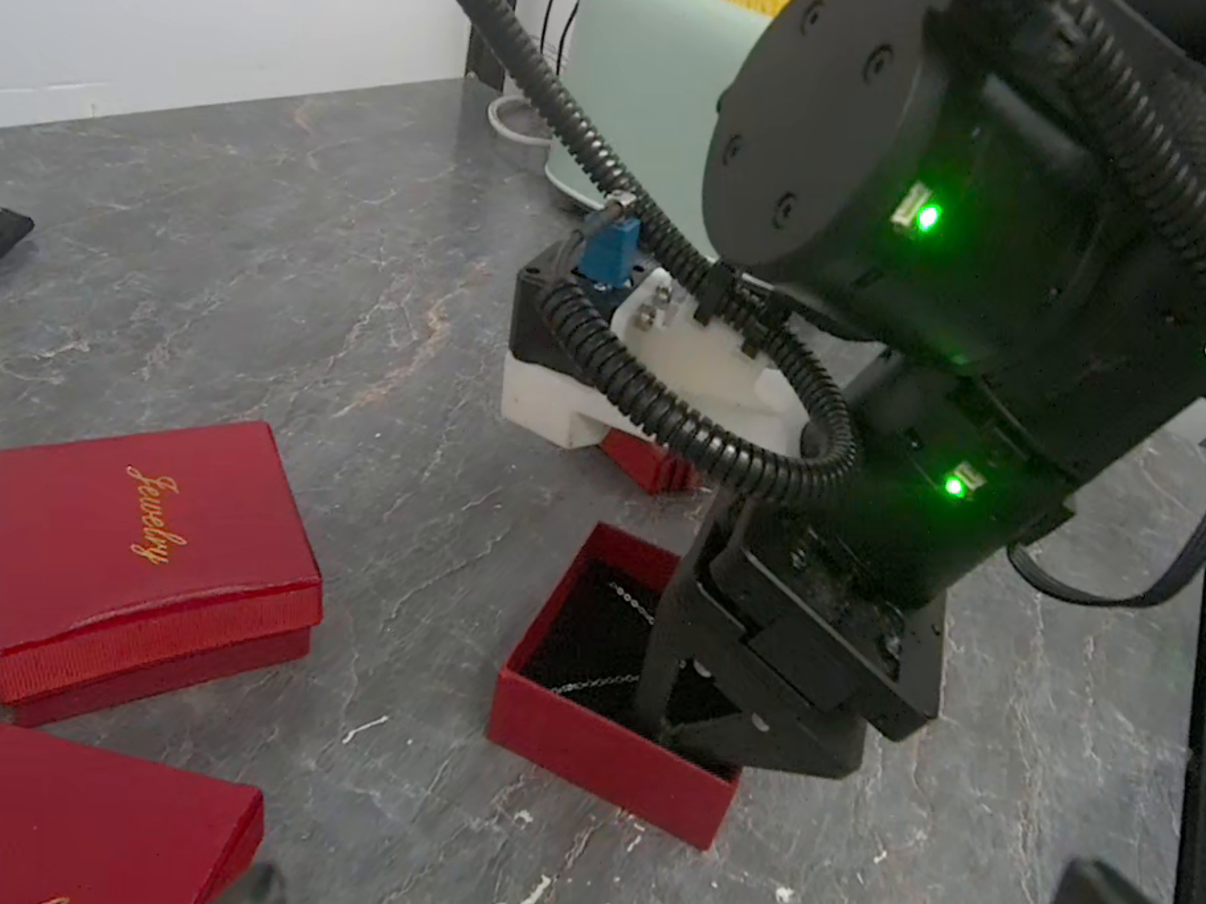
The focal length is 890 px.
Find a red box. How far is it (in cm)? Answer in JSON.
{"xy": [137, 544], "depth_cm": 27.3}
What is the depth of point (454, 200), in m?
0.620
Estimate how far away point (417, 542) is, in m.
0.358
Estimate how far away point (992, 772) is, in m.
0.339
